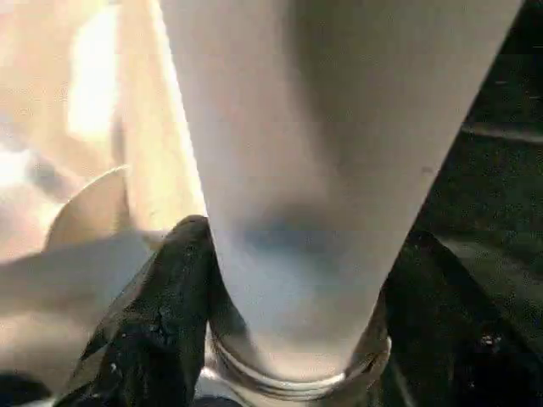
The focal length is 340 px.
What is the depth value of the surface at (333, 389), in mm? Approximately 95mm
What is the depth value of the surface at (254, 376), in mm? Approximately 97mm
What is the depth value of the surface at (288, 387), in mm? Approximately 95mm
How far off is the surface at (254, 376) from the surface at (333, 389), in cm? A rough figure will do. Approximately 2cm
